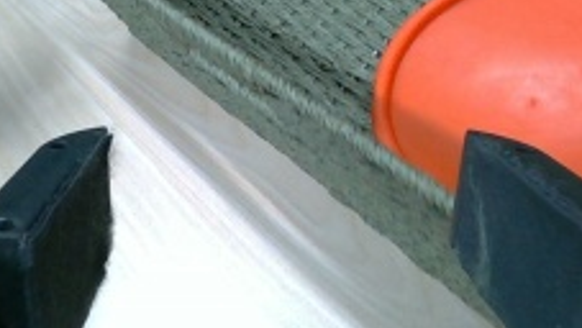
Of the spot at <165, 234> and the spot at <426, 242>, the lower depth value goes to the spot at <426, 242>.
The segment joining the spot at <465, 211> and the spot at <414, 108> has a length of 190mm.
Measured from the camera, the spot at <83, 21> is 464mm away.
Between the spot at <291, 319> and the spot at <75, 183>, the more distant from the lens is the spot at <291, 319>.
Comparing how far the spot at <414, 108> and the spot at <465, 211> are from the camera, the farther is the spot at <414, 108>.
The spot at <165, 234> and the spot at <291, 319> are 97mm apart.
